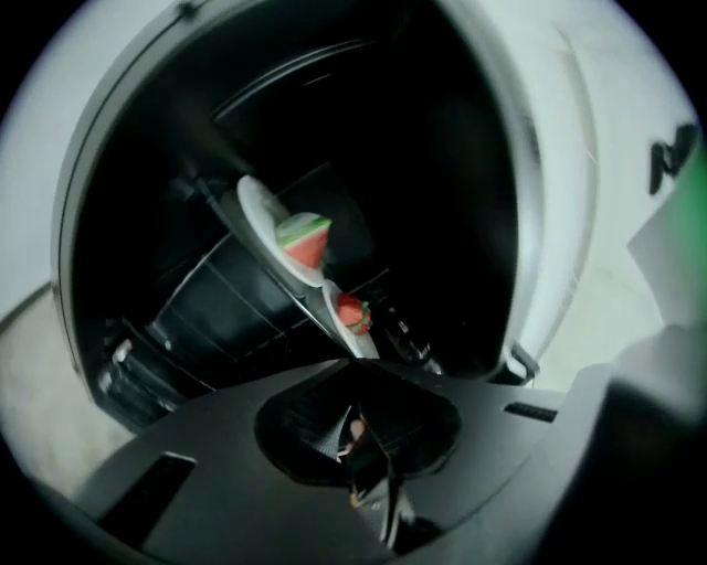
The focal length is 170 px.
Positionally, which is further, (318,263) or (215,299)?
(215,299)

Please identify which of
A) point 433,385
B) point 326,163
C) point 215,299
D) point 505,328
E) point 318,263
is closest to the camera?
point 433,385

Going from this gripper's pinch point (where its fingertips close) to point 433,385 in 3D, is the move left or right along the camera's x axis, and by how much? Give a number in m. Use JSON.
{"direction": "right", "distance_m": 0.026}

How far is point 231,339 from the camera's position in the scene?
412 mm

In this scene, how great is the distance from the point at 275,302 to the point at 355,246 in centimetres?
23.8

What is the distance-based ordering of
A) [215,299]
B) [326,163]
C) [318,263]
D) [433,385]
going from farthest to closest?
[215,299] → [326,163] → [318,263] → [433,385]

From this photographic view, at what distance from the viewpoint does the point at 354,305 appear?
0.20 metres

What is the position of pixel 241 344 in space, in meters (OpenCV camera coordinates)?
(-0.331, 0.192, 0.427)

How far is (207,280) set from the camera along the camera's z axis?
32.4 centimetres

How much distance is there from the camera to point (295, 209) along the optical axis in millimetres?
305

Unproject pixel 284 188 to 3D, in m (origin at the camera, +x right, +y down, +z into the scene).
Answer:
(-0.128, -0.175, 0.278)

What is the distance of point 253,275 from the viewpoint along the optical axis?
347 millimetres

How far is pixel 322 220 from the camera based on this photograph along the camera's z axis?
159 millimetres

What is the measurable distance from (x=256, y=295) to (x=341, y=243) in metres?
0.24

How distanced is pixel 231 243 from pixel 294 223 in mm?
238

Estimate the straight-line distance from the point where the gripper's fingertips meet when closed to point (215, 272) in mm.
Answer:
391

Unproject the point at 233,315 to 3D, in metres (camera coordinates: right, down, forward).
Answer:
(-0.311, 0.090, 0.379)

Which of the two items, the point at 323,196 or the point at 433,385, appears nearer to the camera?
the point at 433,385

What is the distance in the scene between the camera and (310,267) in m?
0.19

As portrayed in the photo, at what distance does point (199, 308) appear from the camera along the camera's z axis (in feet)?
1.14

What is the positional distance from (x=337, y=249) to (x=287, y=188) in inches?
6.30

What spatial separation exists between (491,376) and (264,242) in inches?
11.21

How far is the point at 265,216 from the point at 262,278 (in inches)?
9.27

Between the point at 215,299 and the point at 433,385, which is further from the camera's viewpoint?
the point at 215,299

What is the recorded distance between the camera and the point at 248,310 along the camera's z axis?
38.4cm

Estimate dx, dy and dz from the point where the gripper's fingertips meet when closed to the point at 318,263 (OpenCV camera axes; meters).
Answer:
(-0.048, -0.074, 0.086)
